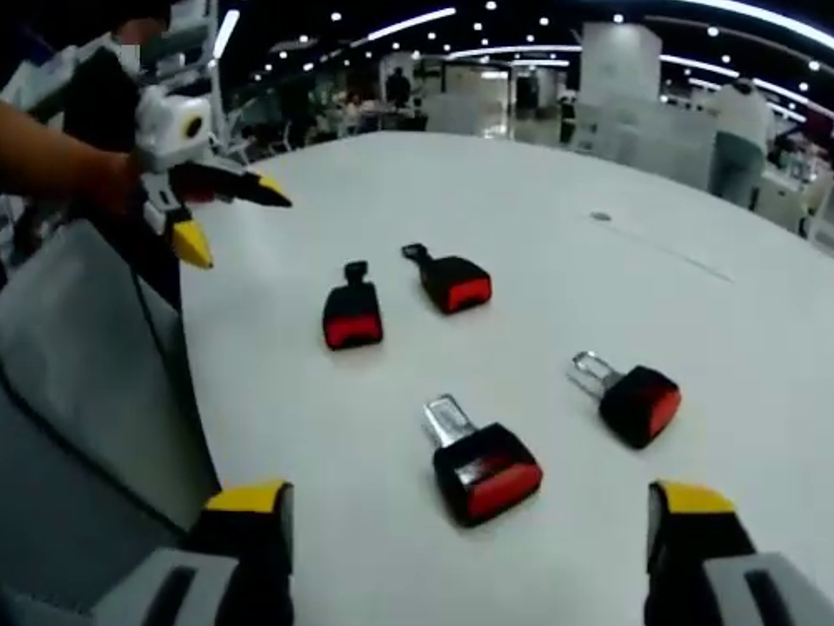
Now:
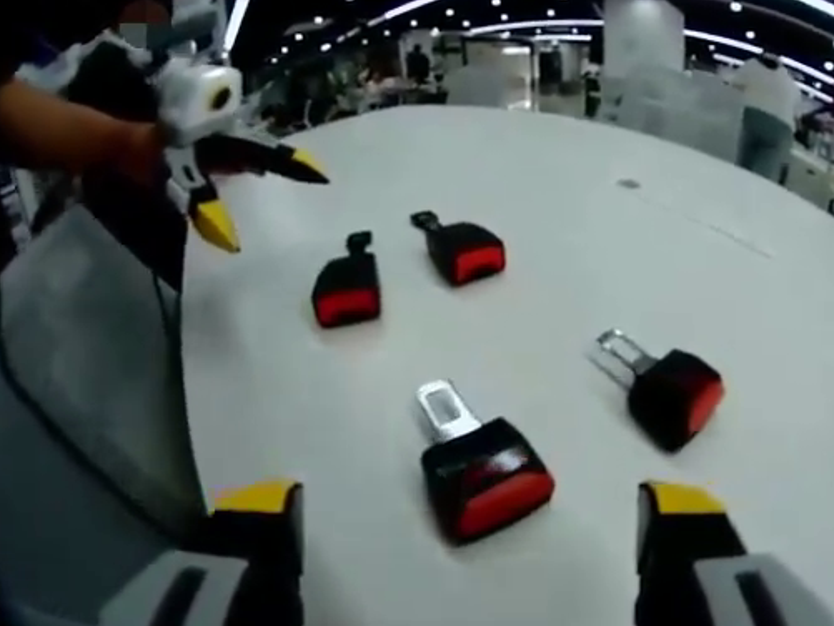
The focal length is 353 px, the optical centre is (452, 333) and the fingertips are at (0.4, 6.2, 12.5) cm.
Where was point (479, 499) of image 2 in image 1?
[483, 489]
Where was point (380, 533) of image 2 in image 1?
[398, 522]
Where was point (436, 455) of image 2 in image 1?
[445, 455]
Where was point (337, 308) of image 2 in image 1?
[344, 332]
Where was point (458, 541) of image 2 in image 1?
[467, 524]
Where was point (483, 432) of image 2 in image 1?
[482, 434]
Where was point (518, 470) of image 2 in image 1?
[513, 463]
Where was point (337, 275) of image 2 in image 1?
[341, 302]
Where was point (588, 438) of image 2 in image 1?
[567, 439]
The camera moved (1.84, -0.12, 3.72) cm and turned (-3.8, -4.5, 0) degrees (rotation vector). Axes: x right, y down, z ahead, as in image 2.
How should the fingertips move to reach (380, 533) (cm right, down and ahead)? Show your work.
In image 1: (398, 522)
Lens distortion: too large to triangulate
Depth by eye ≈ 14.5 cm
Right of the camera ≈ -3.4 cm
Down from the camera ≈ 9.5 cm
From the fingertips = (right, down, depth) - fingertips = (-3.4, 9.5, 14.5) - (0.4, 6.2, 12.5) = (-3.8, 3.3, 2.0) cm
Between the fingers? no
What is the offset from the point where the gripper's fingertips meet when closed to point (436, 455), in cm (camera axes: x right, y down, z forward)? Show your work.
In image 1: (445, 455)
Lens distortion: small
With the camera's turn undone = (445, 455) rotated by (3.8, 4.5, 0) degrees = (473, 429)
Shift in x = 473 - 436 = 37 px
Pixels from centre = 473 - 452 = 21 px
Depth = (focal length × move right - pixels from centre × move ahead) / shift = (353 × 1.84 - 21 × 3.72) / 37 = (649.52 - 78.12) / 37 = 571.4 / 37 = 15.4 cm
Right of the camera ≈ -0.7 cm
Down from the camera ≈ 5.6 cm
From the fingertips = (right, down, depth) - fingertips = (-0.7, 5.6, 15.4) - (0.4, 6.2, 12.5) = (-1.1, -0.6, 2.9) cm
Between the fingers? no
